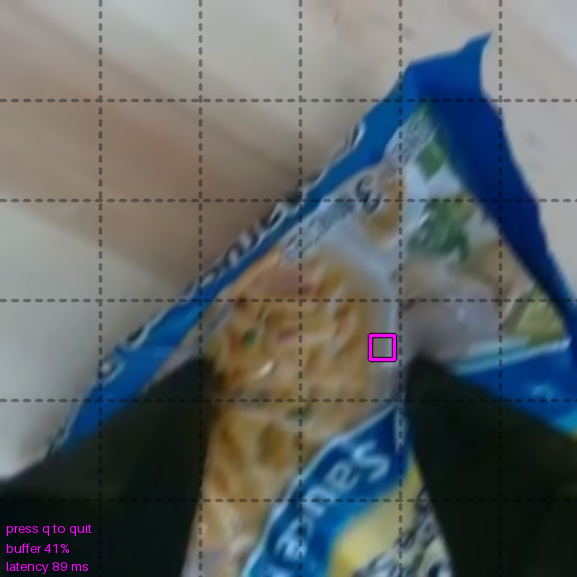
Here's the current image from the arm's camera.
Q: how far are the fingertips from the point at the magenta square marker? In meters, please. 0.020
